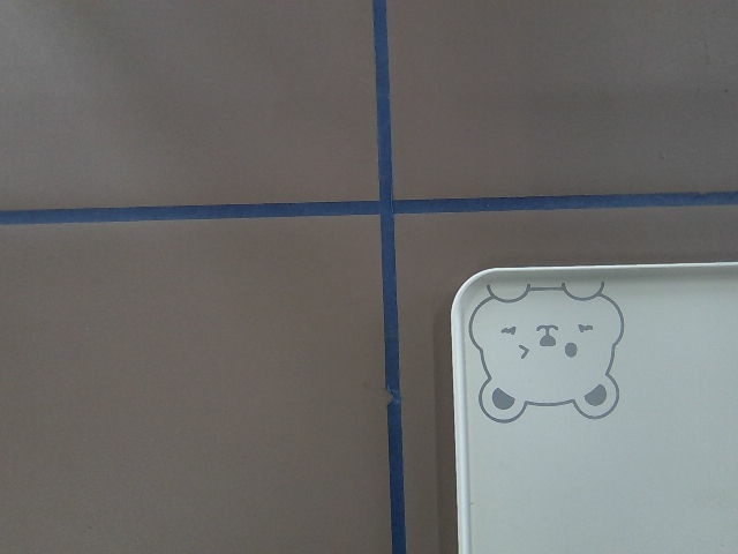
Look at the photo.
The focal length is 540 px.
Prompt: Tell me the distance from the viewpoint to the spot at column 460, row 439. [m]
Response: 0.380m

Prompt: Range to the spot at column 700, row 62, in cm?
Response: 40.2cm

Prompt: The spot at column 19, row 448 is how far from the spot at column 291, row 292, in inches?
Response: 8.6in

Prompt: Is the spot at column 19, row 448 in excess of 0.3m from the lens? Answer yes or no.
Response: yes

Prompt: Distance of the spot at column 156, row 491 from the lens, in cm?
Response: 37.5cm

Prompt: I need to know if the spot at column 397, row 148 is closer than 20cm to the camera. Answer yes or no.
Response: no

